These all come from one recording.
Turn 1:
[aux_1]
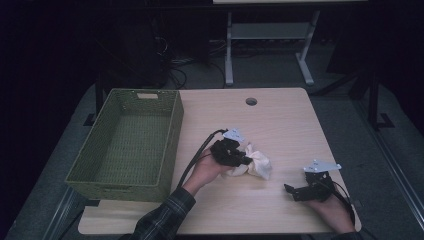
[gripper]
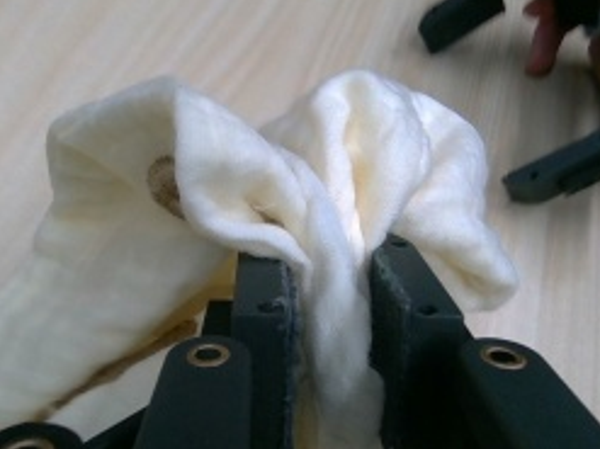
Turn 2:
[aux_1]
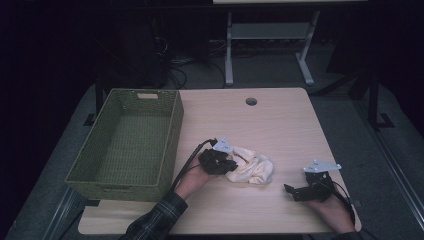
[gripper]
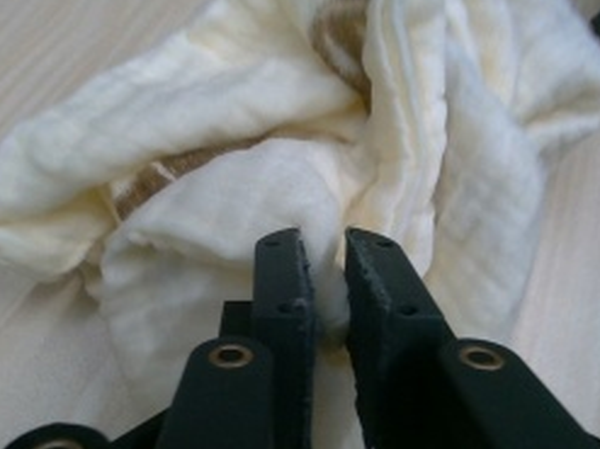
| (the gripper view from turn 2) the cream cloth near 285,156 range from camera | 98 mm |
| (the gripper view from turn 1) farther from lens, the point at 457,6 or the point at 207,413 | The point at 457,6 |
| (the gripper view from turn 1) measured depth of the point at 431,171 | 128 mm |
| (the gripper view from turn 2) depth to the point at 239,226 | 90 mm |
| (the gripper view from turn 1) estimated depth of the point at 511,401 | 62 mm |
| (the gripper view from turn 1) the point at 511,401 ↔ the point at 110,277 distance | 106 mm |
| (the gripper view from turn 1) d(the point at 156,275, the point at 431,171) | 72 mm |
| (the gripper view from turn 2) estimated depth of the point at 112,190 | 112 mm |
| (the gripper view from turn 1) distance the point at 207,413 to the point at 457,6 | 246 mm |
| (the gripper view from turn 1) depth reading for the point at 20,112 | 199 mm |
